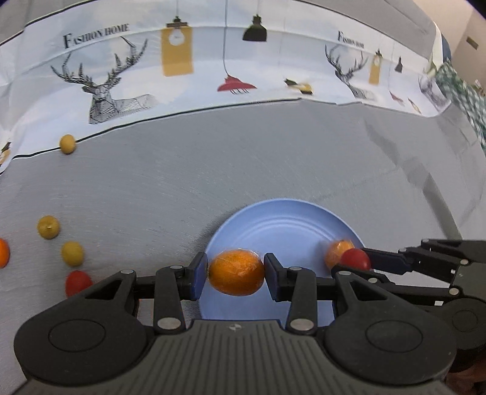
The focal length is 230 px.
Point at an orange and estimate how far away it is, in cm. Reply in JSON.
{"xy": [237, 272], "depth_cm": 13.4}
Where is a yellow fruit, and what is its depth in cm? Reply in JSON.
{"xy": [48, 225], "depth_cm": 18.2}
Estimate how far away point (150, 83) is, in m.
0.357
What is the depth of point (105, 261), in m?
0.202
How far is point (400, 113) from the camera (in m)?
0.538
